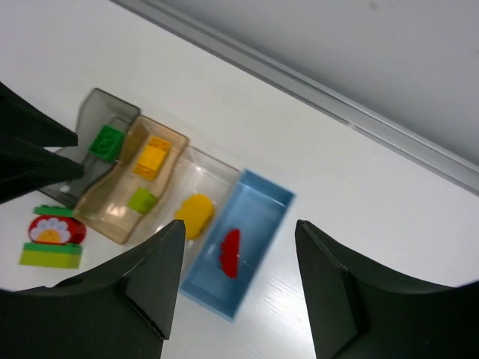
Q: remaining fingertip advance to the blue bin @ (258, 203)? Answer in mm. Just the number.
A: 177
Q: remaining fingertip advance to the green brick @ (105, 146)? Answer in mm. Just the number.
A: 248
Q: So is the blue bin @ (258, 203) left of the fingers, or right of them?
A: right
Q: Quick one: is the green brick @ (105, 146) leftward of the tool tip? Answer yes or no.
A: Yes.
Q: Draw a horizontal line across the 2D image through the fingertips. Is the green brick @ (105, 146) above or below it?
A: Above.
